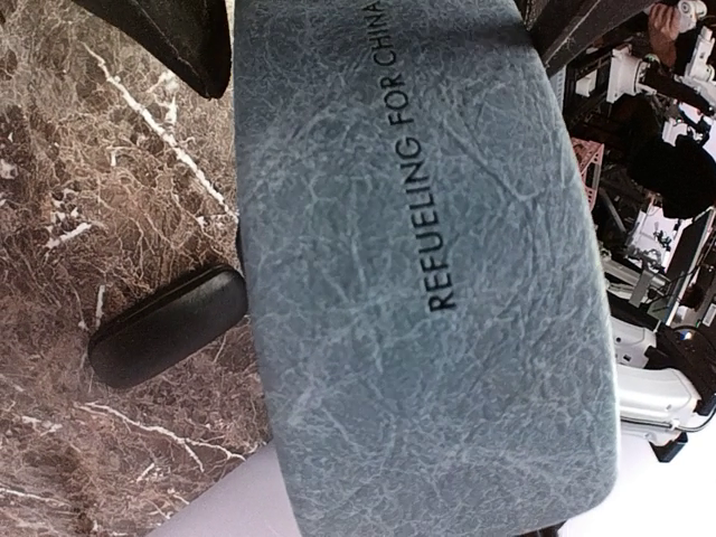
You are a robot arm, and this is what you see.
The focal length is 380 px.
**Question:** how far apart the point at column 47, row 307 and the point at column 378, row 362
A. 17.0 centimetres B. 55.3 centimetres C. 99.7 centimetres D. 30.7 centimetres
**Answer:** D

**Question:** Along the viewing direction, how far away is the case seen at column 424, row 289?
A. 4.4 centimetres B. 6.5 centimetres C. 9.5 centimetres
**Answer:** B

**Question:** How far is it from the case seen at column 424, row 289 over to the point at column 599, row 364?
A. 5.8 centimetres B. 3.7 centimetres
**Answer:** B

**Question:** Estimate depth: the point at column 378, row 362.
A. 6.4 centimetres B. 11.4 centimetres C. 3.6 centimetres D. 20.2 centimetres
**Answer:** A

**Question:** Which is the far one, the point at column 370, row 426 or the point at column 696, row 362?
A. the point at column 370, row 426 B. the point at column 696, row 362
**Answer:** B

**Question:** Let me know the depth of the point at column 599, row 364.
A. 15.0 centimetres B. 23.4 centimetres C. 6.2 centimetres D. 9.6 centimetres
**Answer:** C

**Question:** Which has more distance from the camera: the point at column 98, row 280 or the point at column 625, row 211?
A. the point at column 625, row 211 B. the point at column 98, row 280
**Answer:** A

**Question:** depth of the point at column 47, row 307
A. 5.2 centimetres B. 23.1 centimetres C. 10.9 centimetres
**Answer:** B

